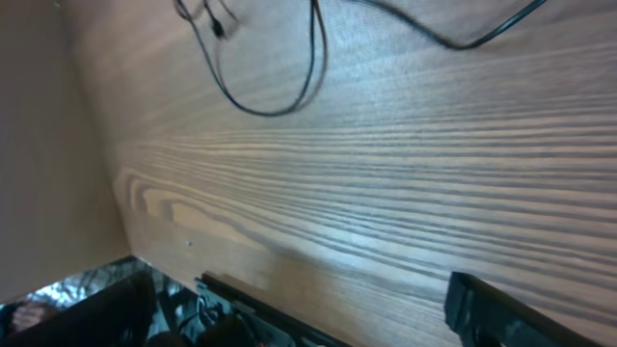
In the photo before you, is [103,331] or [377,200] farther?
[377,200]

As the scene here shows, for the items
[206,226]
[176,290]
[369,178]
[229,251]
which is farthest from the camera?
[176,290]

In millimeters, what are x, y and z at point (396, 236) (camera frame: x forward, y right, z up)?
(249, 73, -51)

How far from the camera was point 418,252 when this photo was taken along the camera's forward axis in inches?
9.43

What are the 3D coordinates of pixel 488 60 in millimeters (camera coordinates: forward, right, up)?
(176, 104, 64)

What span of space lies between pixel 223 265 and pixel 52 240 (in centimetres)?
48.5

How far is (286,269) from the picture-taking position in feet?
1.187

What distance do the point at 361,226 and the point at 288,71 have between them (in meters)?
0.150

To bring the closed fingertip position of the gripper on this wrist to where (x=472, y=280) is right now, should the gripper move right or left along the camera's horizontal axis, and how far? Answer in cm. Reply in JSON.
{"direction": "right", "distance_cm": 4.7}

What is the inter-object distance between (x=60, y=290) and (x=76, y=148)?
59.0cm

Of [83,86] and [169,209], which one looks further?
[83,86]

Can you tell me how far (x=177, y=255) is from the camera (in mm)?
588

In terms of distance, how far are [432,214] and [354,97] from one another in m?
0.104

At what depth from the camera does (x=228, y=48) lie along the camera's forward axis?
1.077 feet

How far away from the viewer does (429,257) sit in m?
0.234

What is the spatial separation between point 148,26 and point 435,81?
0.407m

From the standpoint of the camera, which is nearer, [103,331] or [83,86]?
[103,331]

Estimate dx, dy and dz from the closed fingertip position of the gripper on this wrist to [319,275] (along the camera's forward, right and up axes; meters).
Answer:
(0.231, 0.015, -0.072)

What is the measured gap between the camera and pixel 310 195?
30.2cm

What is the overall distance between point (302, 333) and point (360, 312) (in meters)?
0.090

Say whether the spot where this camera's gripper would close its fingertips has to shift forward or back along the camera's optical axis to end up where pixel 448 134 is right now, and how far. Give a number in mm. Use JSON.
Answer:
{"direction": "forward", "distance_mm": 107}

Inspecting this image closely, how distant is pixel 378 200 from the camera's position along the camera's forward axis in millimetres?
251

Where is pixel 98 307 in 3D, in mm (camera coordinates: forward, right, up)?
(69, -46, -30)

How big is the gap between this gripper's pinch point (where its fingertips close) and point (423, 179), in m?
0.155

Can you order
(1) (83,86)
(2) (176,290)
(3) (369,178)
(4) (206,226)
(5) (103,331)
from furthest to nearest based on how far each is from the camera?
(1) (83,86) > (2) (176,290) > (4) (206,226) > (3) (369,178) > (5) (103,331)

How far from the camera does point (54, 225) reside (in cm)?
68.6

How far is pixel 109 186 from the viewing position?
0.759 metres
